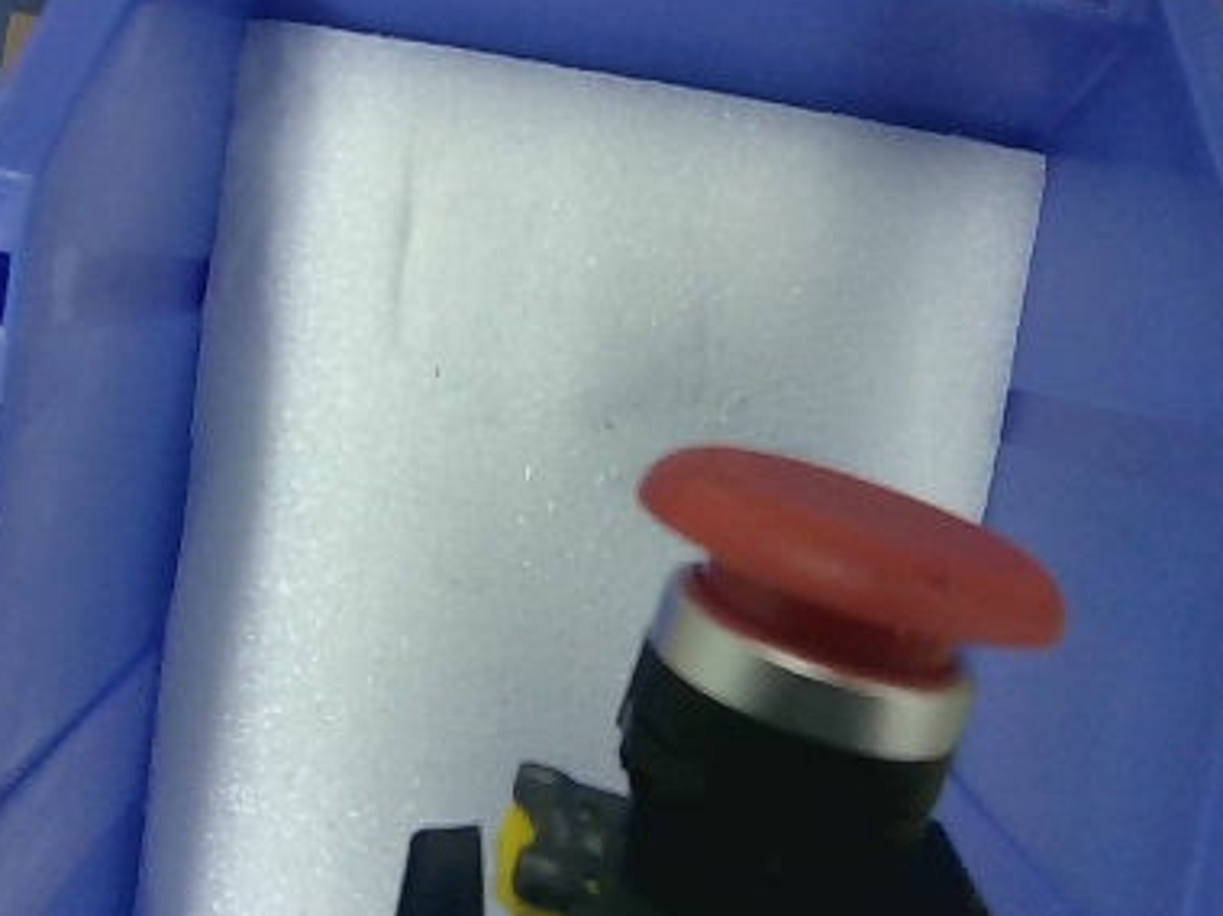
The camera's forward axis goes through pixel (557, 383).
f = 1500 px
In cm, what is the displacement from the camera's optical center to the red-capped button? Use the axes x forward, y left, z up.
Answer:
[14.2, -2.8, -1.8]
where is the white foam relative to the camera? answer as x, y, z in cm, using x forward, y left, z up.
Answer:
[31.7, 1.0, 2.2]
